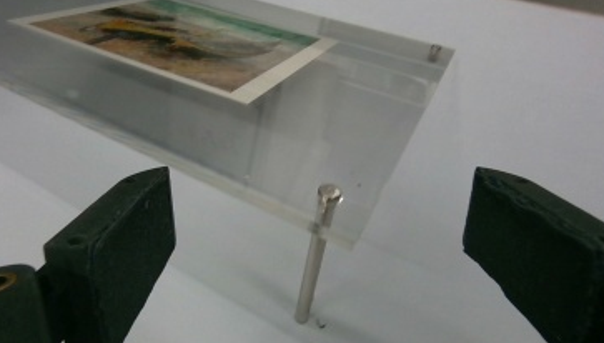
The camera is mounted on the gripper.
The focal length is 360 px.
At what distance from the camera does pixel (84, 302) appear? ~6.2 centimetres
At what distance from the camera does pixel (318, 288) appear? ~16.8 centimetres
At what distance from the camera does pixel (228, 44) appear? ~23.5 centimetres
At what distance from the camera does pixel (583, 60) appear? ~29.7 centimetres
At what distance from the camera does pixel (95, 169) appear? ~21.2 centimetres
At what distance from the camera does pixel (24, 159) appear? ~21.5 centimetres
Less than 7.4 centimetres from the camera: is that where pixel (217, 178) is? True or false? false
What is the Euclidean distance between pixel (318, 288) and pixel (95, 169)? ~14.9 centimetres
